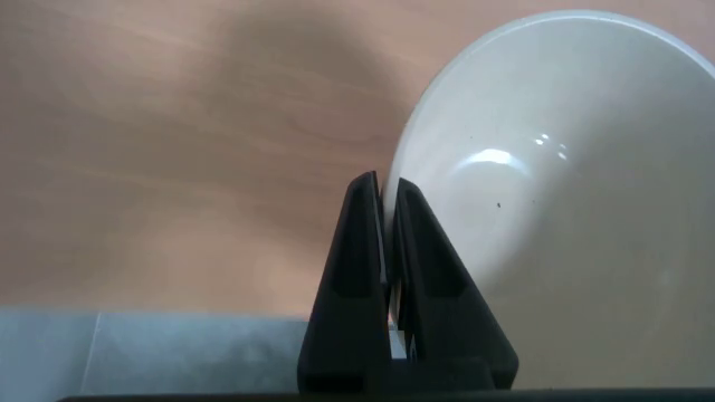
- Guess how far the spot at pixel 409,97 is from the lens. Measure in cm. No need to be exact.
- 24 centimeters
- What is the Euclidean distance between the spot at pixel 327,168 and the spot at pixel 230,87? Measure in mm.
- 65 millimeters
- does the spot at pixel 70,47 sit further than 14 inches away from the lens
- no
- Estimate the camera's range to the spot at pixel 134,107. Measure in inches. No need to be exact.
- 7 inches
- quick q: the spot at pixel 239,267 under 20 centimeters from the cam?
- yes
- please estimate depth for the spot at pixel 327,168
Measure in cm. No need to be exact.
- 20 centimeters
